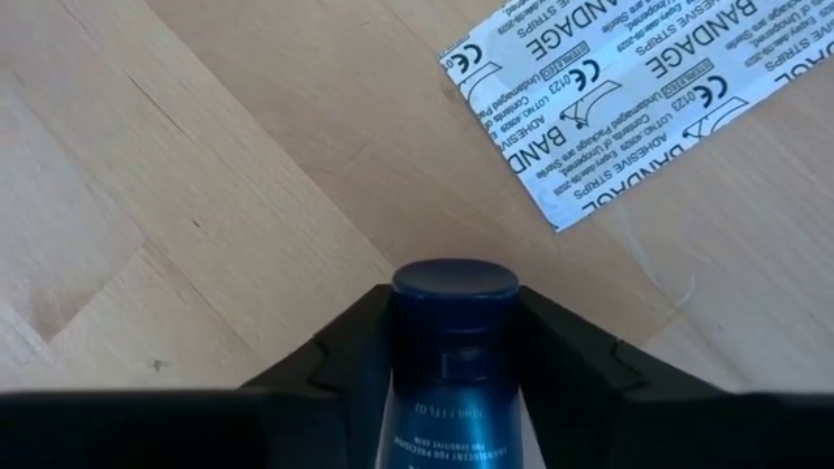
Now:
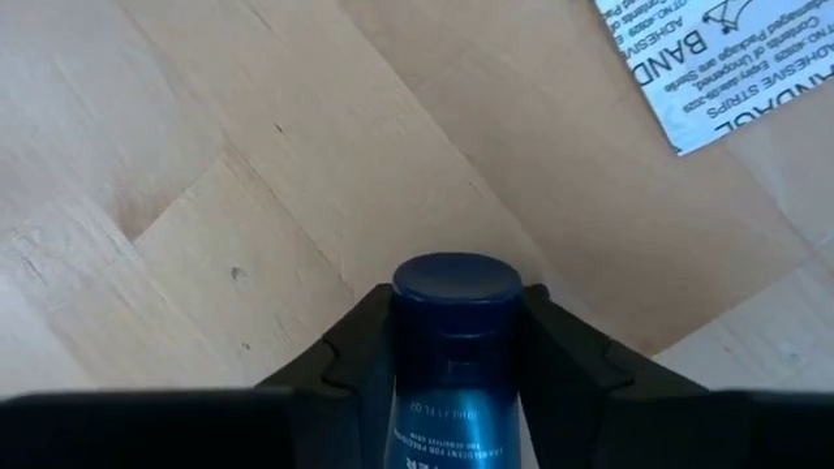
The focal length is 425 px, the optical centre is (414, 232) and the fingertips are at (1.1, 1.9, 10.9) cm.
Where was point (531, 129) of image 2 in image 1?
[427, 213]
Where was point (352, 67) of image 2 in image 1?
[261, 164]
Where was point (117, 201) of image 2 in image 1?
[34, 303]
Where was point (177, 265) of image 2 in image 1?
[96, 360]
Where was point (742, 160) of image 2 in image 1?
[608, 233]
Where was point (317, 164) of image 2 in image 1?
[232, 254]
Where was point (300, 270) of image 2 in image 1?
[221, 357]
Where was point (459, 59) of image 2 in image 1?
[358, 154]
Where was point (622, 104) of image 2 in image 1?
[503, 189]
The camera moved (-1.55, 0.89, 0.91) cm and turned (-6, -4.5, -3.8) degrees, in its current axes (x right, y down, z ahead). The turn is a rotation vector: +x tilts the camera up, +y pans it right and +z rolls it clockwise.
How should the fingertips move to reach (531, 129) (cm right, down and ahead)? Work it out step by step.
Match in image 1: (427, 213)
Lens distortion: small
With the camera's turn undone = (427, 213) rotated by (6, 4.5, 3.8) degrees = (464, 170)
Parallax in x = 464 − 531 = -67 px
Pixels from centre = 464 − 414 = 50 px
Depth = (focal length × move right − pixels from centre × move ahead) ÷ parallax = (425 × (-1.55) − 50 × 0.91) ÷ (-67) = (-658.75 − 45.5) ÷ (-67) = -704.25 ÷ (-67) = 10.5 cm
Right of the camera = (x − centre x) × depth ÷ focal length = (531 − 414) × 10.5 ÷ 425 = 2.9 cm
Down from the camera = (y − centre y) × depth ÷ focal length = (129 − 232) × 10.5 ÷ 425 = -2.5 cm
Offset = (right, down, depth) − fingertips = (2.9, -2.5, 10.5) − (1.1, 1.9, 10.9) = (1.8, -4.4, -0.4) cm
Between the fingers? no
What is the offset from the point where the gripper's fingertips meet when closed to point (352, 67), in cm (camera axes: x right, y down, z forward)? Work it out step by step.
Match in image 1: (261, 164)
Lens distortion: small
With the camera's turn undone = (261, 164) rotated by (6, 4.5, 3.8) degrees = (301, 111)
Parallax in x = 301 − 352 = -51 px
Pixels from centre = 301 − 414 = -113 px
Depth = (focal length × move right − pixels from centre × move ahead) ÷ parallax = (425 × (-1.55) − (-113) × 0.91) ÷ (-51) = (-658.75 − (-102.83)) ÷ (-51) = -555.92 ÷ (-51) = 10.9 cm
Right of the camera = (x − centre x) × depth ÷ focal length = (352 − 414) × 10.9 ÷ 425 = -1.6 cm
Down from the camera = (y − centre y) × depth ÷ focal length = (67 − 232) × 10.9 ÷ 425 = -4.2 cm
Offset = (right, down, depth) − fingertips = (-1.6, -4.2, 10.9) − (1.1, 1.9, 10.9) = (-2.7, -6.1, 0.0) cm
Between the fingers? no
